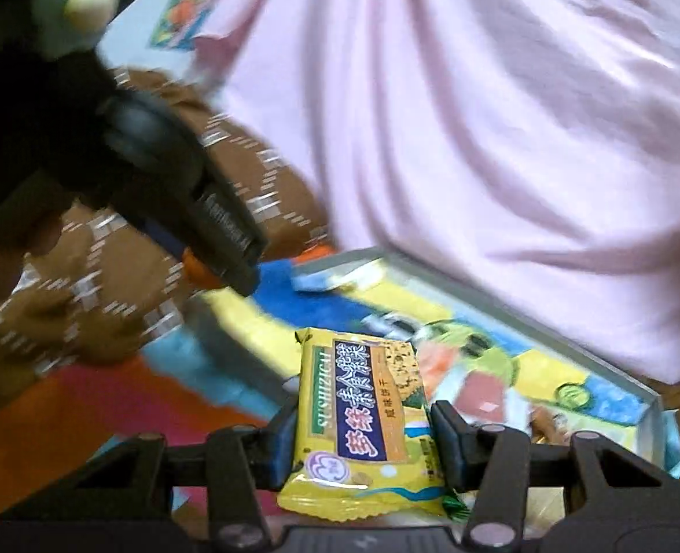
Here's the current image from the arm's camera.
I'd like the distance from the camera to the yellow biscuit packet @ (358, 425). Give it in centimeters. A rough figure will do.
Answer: Roughly 12 centimeters.
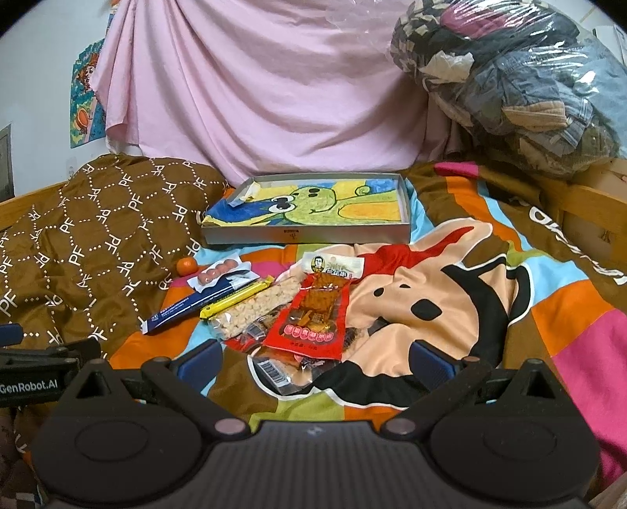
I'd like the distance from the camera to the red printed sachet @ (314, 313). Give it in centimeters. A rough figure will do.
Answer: Roughly 32 centimeters.
